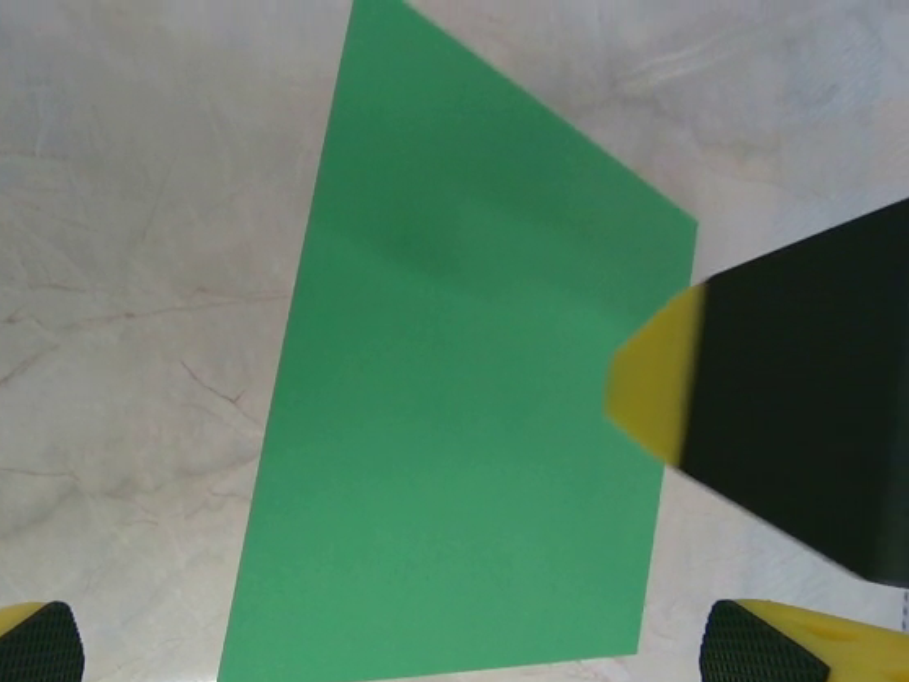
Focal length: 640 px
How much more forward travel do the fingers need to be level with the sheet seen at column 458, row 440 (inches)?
4.1 inches
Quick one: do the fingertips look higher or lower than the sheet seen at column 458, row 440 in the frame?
Lower
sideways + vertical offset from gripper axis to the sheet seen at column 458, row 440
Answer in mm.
Right 23 millimeters, then down 28 millimeters
